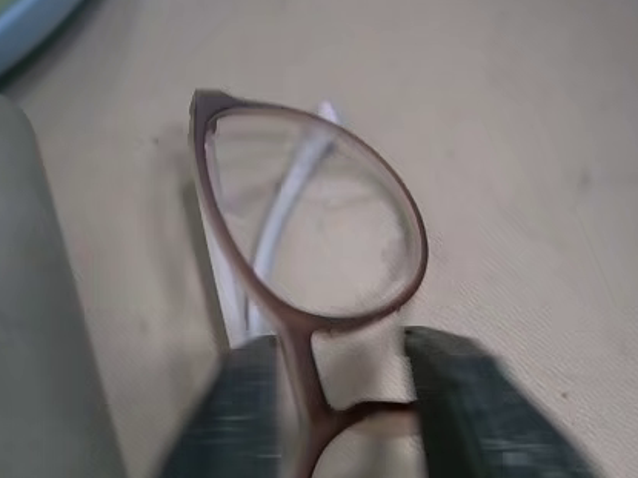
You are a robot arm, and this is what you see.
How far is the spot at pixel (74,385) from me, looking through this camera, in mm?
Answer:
108mm
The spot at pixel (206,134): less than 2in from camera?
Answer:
no
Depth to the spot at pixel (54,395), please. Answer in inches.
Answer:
4in
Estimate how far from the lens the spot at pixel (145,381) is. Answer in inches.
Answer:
5in
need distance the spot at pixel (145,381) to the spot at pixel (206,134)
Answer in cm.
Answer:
6cm
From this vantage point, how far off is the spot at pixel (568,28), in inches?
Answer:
6in
